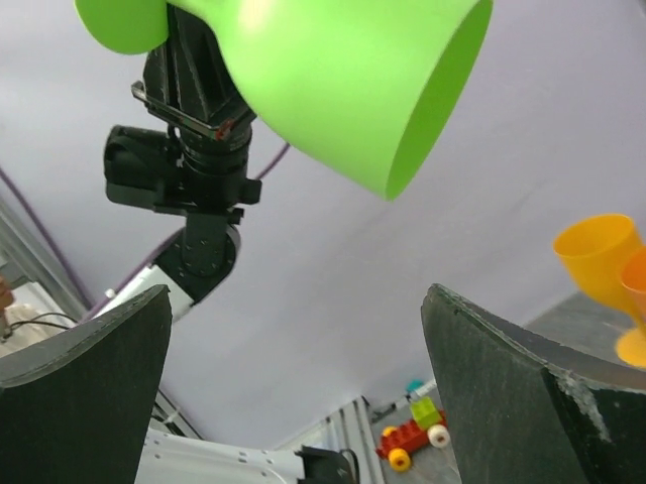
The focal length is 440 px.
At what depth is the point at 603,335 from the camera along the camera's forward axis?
594 millimetres

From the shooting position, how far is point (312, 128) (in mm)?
168

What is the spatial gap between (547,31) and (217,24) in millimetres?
662

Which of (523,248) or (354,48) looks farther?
(523,248)

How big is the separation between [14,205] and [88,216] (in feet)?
0.39

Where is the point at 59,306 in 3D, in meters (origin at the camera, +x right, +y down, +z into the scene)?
(-0.442, 0.107, 0.705)

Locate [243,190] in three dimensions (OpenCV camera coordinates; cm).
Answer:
(-7.2, -4.7, 39.4)

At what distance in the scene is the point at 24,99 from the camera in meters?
0.65

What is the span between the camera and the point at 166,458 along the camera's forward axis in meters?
0.42

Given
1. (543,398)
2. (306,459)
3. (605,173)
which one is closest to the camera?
(543,398)

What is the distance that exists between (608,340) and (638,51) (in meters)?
0.45

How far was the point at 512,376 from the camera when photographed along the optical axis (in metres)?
0.09

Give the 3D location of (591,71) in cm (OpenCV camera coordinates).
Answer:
(41.8, -26.6, 69.7)

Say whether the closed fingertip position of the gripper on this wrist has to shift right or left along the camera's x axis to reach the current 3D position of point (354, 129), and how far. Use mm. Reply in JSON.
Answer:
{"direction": "right", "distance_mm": 21}

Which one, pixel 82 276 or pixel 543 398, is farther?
pixel 82 276

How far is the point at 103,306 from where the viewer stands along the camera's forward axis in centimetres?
41.8

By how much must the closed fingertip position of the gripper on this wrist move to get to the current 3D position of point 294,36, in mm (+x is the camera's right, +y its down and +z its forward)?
(-1, -92, 10)

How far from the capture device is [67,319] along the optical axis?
70.5cm

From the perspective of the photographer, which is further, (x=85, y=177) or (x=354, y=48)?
(x=85, y=177)

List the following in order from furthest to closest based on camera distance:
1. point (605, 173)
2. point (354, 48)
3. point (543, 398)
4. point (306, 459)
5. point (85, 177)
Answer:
point (605, 173) → point (85, 177) → point (306, 459) → point (354, 48) → point (543, 398)

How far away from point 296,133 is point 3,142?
70.1 centimetres

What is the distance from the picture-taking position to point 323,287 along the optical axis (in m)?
0.75

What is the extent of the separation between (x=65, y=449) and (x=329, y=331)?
0.70 meters

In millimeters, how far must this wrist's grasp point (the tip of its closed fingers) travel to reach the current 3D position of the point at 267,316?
622

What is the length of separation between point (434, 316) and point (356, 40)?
0.315 feet

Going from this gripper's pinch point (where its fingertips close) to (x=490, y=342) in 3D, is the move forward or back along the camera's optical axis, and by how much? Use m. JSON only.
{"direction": "back", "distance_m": 0.051}

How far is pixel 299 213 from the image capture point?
718mm
